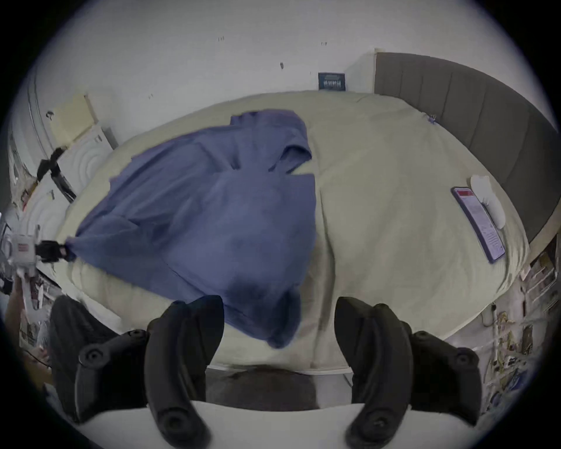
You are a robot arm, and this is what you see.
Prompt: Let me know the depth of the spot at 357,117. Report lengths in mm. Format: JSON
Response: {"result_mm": 356}

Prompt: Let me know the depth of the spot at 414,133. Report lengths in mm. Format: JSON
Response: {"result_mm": 293}

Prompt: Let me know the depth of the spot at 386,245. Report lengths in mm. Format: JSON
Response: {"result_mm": 159}

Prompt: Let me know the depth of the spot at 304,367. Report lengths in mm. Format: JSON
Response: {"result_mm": 110}

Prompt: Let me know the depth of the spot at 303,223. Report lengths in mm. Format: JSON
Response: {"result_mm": 187}

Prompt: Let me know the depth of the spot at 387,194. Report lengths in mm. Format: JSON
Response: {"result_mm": 199}

